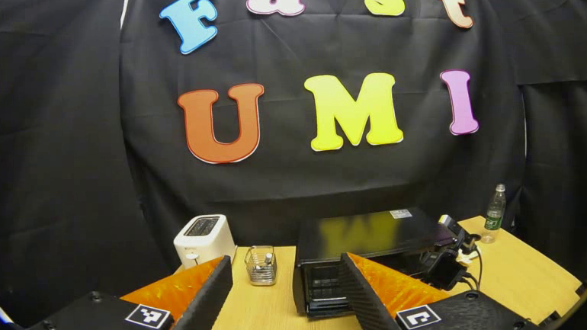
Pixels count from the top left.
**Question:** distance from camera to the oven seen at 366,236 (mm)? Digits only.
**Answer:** 441

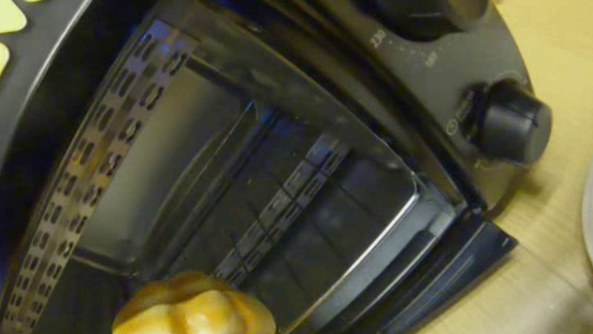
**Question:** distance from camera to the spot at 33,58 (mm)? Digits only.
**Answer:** 385

